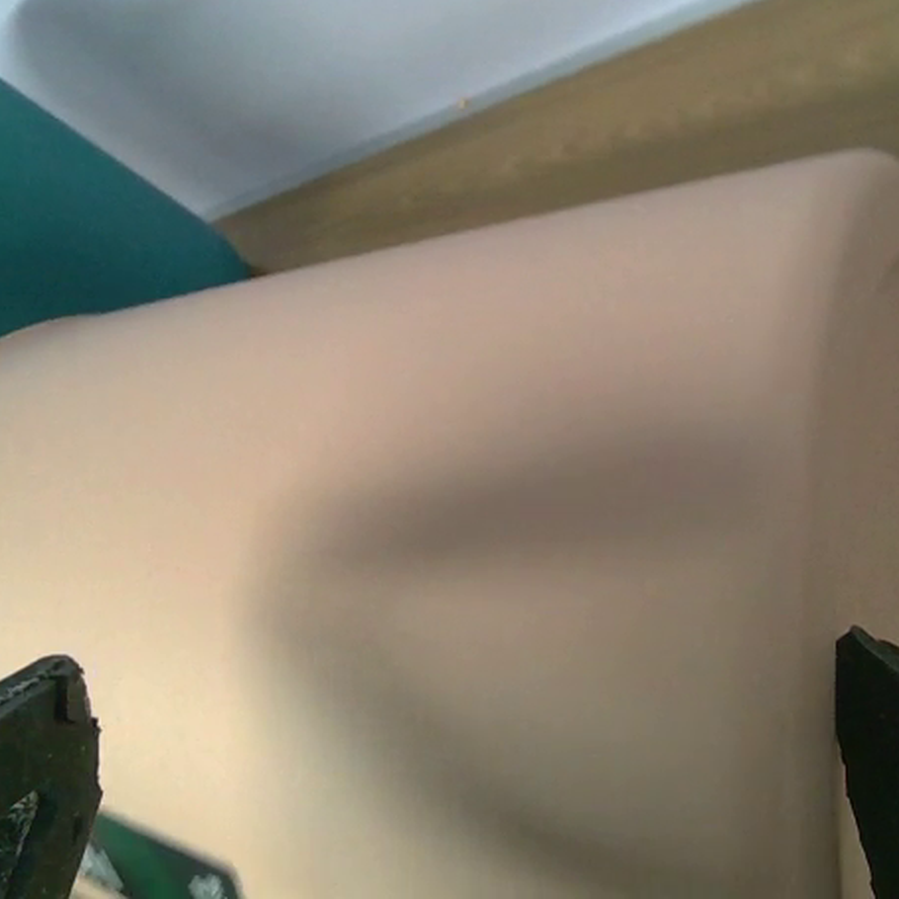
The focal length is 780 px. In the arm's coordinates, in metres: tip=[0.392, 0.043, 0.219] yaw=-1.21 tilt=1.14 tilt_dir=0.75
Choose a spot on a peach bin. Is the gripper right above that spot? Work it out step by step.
Peach bin: pixel (457, 544)
Going straight down, the gripper lands at: (500, 702)
Offset right in the image ≈ -0.004 m
Offset up in the image ≈ 0.022 m
Image right, in the arm's axes = (cos(yaw), sin(yaw)) = (cos(-1.21), sin(-1.21)) = (0.353, -0.936)
Image up, in the arm's axes = (-sin(yaw), cos(yaw)) = (0.936, 0.353)
Move = offset right · image right + offset up · image up = -0.004 · (0.353, -0.936) + 0.022 · (0.936, 0.353) = (0.019, 0.012) m
Goal = tip + move = (0.392, 0.043) + (0.019, 0.012) = (0.411, 0.055) m
Length of the move = √(0.019² + 0.012²) = 0.022 m
Lined up (within 0.02 m)? 0.022 ≥ 0.02, so no
